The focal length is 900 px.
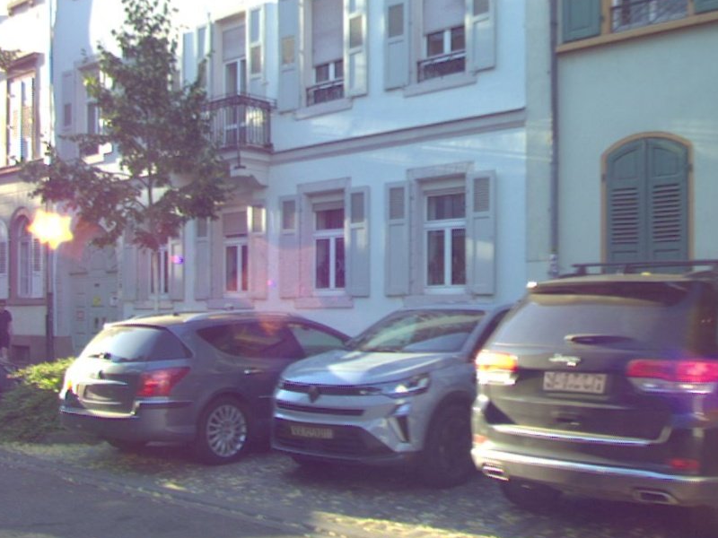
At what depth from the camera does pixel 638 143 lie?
12.5 metres

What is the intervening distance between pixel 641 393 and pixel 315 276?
11946 millimetres

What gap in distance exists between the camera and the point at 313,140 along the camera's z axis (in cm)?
1673

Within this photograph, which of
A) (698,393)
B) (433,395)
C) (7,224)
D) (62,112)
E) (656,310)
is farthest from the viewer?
(7,224)

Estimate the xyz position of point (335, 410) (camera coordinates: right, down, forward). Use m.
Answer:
(-0.19, 1.13, 7.32)

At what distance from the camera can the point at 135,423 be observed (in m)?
8.15

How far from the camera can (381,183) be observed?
1561cm

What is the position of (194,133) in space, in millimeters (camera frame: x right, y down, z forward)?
(-2202, -1774, 12098)

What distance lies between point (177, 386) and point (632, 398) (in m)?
4.52

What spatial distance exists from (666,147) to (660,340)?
7689mm

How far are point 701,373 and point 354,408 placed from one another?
117 inches

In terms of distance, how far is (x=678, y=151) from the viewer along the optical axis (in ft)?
39.6

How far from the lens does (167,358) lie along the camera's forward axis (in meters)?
8.39

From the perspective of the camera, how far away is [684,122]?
12.1m

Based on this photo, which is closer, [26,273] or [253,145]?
[253,145]

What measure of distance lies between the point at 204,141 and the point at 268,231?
483 centimetres

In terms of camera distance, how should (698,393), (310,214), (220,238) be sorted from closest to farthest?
(698,393) → (310,214) → (220,238)

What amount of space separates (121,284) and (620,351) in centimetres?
1681

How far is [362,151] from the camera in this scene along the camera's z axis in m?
15.9

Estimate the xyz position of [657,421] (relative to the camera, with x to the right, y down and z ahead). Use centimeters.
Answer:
(174, 87, 517)

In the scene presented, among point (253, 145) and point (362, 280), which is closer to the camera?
point (362, 280)

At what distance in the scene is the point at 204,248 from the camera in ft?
61.6

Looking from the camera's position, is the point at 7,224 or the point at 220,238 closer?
the point at 220,238
